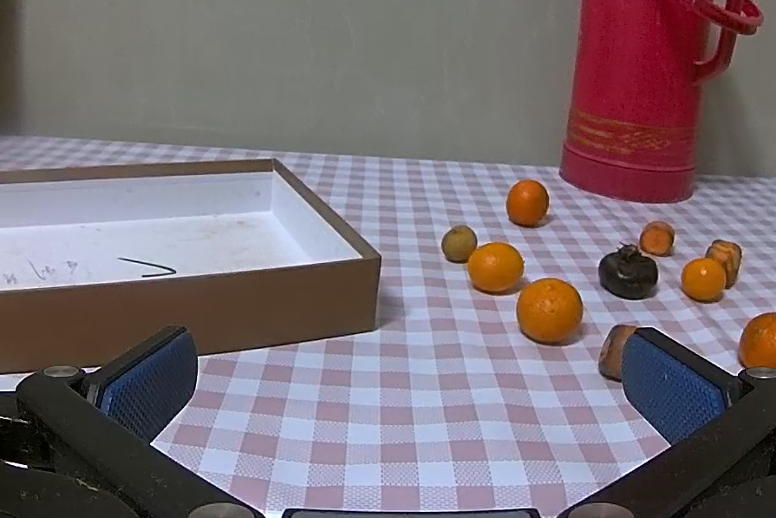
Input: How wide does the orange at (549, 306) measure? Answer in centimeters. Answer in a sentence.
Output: A grasp on the orange at (549, 306) requires a jaw opening of about 3.7 centimeters.
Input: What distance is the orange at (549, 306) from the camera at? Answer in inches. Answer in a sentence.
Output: Measured from the camera, the orange at (549, 306) is 13.7 inches away.
